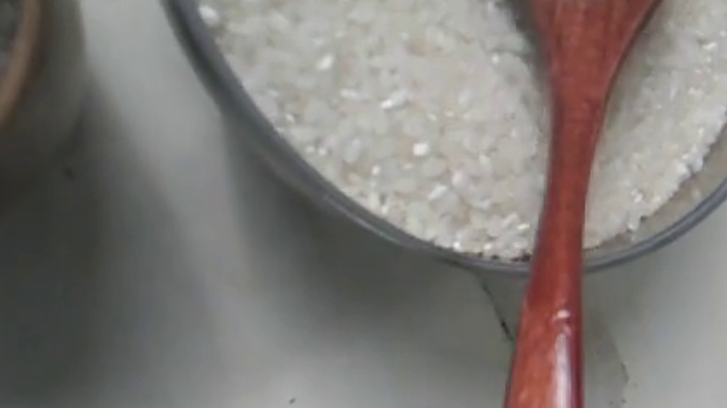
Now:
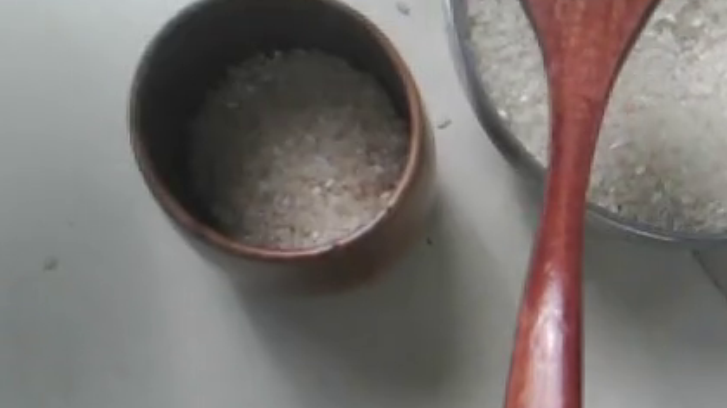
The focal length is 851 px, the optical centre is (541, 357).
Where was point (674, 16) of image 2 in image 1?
out of view
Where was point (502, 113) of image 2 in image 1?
[207, 11]
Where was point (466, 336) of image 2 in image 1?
[119, 324]
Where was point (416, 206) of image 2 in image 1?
[25, 147]
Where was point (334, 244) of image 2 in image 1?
out of view
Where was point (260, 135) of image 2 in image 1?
out of view
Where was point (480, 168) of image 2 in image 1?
[167, 71]
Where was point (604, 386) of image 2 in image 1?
out of view
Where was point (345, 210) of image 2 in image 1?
out of view
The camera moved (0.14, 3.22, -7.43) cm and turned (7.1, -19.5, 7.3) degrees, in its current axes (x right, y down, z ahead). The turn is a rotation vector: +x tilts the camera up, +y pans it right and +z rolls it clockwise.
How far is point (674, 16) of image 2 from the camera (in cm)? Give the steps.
In image 1: out of view, so can't triangulate
Estimated depth ~ 24.6 cm
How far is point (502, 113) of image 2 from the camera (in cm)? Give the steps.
In image 1: (207, 11)
Lens distortion: small
Without the rotation = (207, 11) rotated by (-7.1, 19.5, -7.3) degrees = (489, 172)
Shift in y = 172 - 113 = 59 px
Pixels from centre = 172 - 357 = -185 px
Depth = (focal length * move down - pixels from centre * move ahead) / shift = (851 * 3.22 - (-185) * (-7.43)) / 59 = (2740.22 - 1374.55) / 59 = 1365.67 / 59 = 23.1 cm
